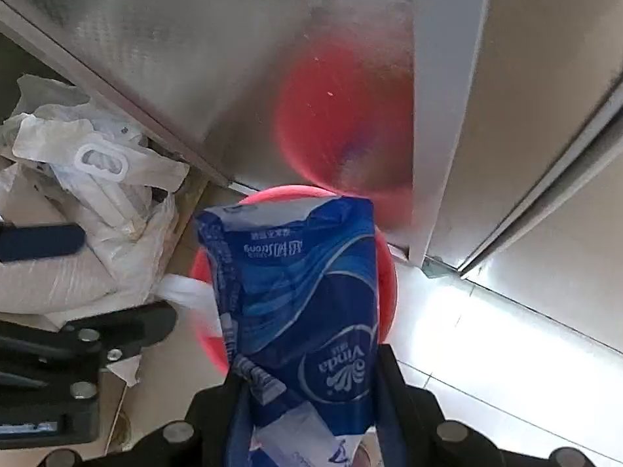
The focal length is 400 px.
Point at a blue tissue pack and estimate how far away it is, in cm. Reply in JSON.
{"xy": [295, 266], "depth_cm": 11.0}
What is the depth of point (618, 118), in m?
0.089
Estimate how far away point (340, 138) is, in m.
0.241
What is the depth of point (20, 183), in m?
0.392
